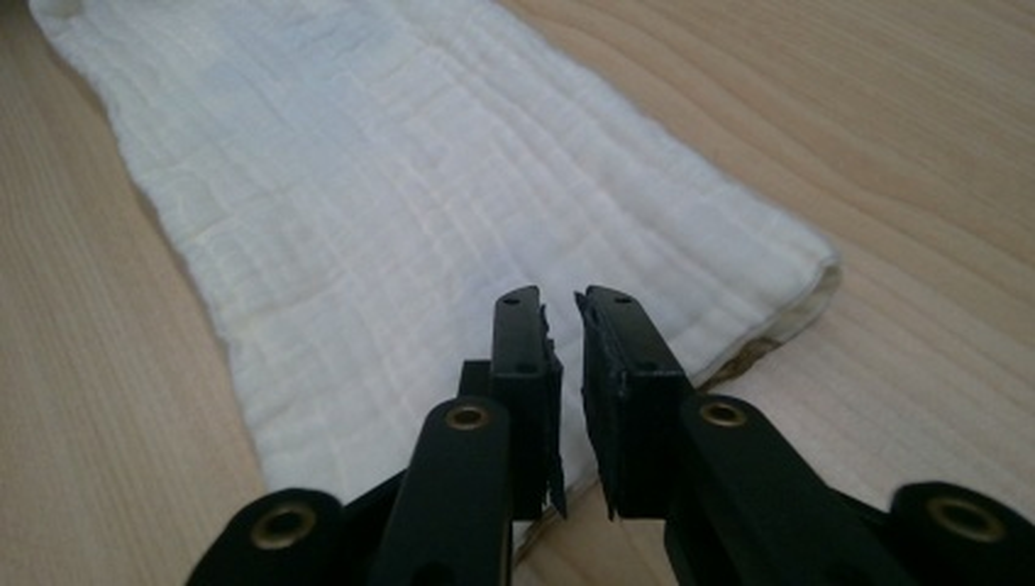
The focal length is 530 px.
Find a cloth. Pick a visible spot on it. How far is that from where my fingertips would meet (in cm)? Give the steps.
Where the fingertips would meet: pixel (558, 323), depth ≈ 11.2 cm
Cloth: pixel (394, 167), depth ≈ 17.5 cm
Forward = object depth - fingertip depth = 17.5 - 11.2 = 6.3 cm
Right of the fingertips ≈ -4.9 cm
Down from the fingertips ≈ -4.8 cm
Total distance = sqrt(forward^2 + right^2 + down^2) = sqrt(6.3^2 + (-4.9)^2 + (-4.8)^2) = 9.3 cm
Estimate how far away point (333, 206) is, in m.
0.170
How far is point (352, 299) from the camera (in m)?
0.153
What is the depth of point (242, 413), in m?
0.140
